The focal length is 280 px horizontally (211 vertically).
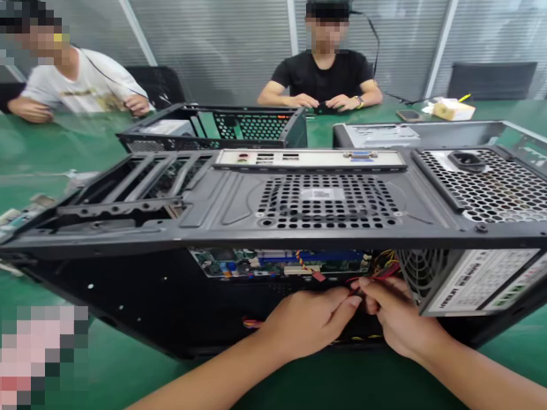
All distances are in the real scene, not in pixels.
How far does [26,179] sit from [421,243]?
1033 mm

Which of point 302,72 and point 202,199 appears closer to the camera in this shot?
point 202,199

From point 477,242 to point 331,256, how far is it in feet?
0.79

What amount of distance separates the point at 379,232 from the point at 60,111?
2.22 m

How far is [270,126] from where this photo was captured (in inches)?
32.26

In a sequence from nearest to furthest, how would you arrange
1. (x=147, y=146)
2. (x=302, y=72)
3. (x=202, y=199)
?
1. (x=202, y=199)
2. (x=147, y=146)
3. (x=302, y=72)

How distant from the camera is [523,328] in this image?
289mm

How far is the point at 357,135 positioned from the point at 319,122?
73.4 cm

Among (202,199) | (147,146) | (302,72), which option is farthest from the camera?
(302,72)

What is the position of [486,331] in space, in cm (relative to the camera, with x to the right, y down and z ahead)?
(20.7, 16.2, 21.8)

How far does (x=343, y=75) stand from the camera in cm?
142.8

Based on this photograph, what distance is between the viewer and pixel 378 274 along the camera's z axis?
1.008 ft

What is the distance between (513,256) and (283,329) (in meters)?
0.23

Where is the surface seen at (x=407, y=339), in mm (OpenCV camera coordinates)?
(137, 183, 242)

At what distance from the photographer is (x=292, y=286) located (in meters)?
0.41

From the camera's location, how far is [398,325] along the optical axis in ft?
0.82

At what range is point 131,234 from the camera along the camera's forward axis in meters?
0.16

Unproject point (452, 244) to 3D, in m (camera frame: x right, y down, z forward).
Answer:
(0.097, 0.028, 0.134)

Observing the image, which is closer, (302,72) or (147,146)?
(147,146)

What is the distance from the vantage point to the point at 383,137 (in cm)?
57.4

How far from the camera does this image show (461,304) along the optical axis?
7.62 inches

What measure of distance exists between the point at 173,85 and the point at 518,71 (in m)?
1.93
